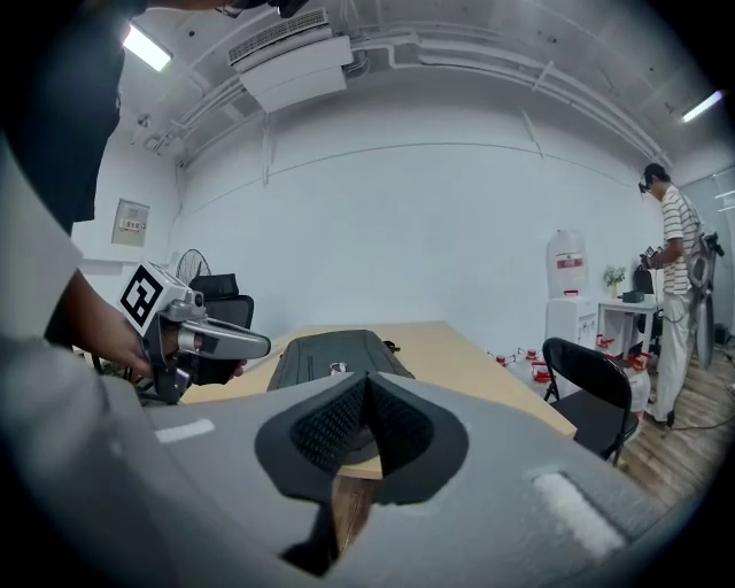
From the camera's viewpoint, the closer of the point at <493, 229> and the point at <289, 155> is the point at <493, 229>.
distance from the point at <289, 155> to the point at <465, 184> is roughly 145.7 cm
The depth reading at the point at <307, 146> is 119.8 cm.
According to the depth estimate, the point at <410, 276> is 108.0 cm from the camera.
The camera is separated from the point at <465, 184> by 98.3 cm.
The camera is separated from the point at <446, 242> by 102.9 cm.
